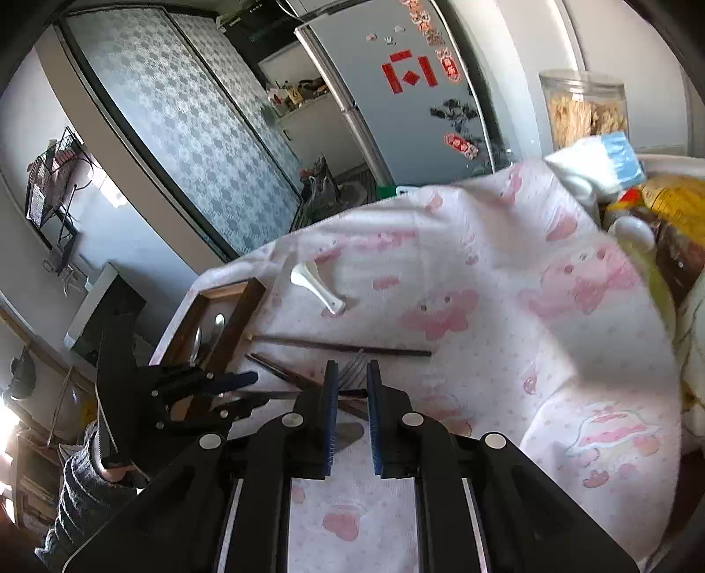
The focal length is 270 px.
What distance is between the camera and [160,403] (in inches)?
7.42

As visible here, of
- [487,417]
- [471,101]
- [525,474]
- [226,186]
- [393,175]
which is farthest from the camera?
[226,186]

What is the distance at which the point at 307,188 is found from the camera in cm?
182.9

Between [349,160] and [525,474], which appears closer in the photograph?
[525,474]

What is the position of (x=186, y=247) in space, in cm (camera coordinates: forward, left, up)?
(79.0, 56.5, 16.9)

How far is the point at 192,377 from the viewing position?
8.88 inches

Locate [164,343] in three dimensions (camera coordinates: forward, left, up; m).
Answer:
(0.486, 0.412, -0.101)

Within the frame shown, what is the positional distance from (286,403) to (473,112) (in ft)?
2.827

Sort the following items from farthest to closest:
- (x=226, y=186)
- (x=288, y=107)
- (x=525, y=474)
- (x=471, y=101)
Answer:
(x=288, y=107) → (x=226, y=186) → (x=471, y=101) → (x=525, y=474)

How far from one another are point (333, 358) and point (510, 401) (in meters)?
0.162

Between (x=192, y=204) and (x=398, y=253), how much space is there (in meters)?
0.958

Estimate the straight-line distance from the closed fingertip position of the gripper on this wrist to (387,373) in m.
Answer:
0.096

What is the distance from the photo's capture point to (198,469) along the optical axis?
0.167ft

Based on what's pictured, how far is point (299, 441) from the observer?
7.1 centimetres

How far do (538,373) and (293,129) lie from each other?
2194 millimetres

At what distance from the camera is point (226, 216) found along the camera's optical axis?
1083 mm

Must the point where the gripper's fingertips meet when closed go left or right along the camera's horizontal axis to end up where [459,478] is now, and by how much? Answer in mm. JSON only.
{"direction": "right", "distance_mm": 25}

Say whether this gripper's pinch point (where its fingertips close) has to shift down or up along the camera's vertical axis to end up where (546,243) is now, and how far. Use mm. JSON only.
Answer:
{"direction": "up", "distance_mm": 75}

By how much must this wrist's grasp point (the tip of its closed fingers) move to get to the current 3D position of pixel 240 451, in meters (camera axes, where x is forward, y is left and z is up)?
(-0.063, 0.034, -0.009)

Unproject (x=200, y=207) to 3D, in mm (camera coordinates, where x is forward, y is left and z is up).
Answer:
(938, 616, 365)

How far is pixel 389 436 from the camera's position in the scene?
0.074 m

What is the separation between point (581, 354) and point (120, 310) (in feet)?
4.219

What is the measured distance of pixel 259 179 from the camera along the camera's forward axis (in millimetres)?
1406

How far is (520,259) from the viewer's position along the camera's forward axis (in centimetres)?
15.9

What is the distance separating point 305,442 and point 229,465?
0.95 inches

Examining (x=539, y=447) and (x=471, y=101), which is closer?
(x=539, y=447)

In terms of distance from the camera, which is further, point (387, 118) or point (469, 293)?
point (387, 118)
